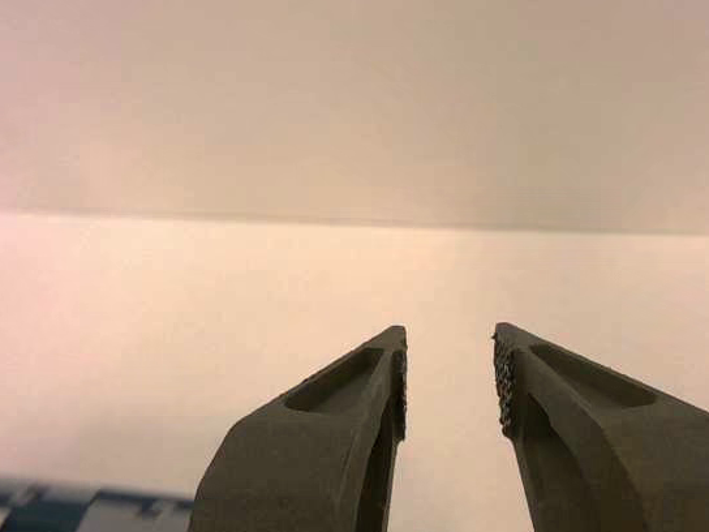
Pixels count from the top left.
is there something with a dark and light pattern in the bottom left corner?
yes, there's a bit of something patterned down there.
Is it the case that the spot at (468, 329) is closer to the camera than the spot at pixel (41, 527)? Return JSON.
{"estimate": false}
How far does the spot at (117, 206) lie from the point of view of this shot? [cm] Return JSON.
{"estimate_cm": 77.7}
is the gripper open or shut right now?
open
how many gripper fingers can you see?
two fingers
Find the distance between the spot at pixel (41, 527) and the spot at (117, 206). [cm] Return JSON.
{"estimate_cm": 46.8}
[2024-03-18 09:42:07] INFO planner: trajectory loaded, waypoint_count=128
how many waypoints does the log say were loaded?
the log says 128 waypoints were loaded.
